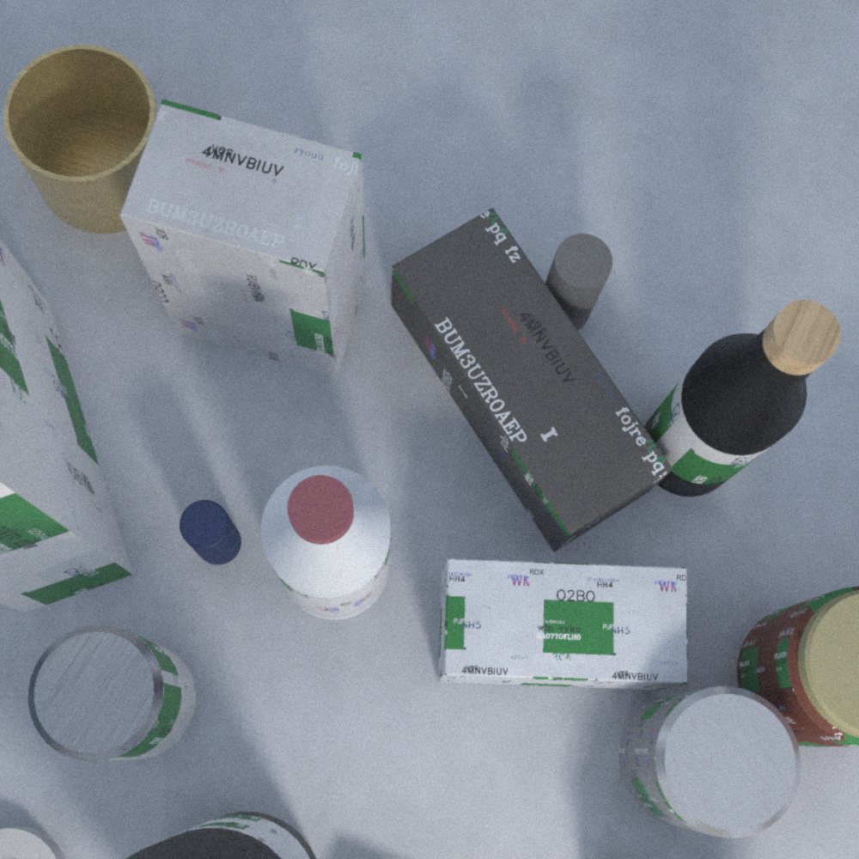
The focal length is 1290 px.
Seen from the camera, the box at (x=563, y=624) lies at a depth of 68.8 centimeters.
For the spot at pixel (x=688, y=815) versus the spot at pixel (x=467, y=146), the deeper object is the spot at pixel (x=467, y=146).
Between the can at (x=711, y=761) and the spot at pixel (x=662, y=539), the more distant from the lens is the spot at pixel (x=662, y=539).
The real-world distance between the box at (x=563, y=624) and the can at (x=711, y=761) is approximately 10.3 centimeters.
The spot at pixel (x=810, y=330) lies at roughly 57.1 centimeters from the camera.
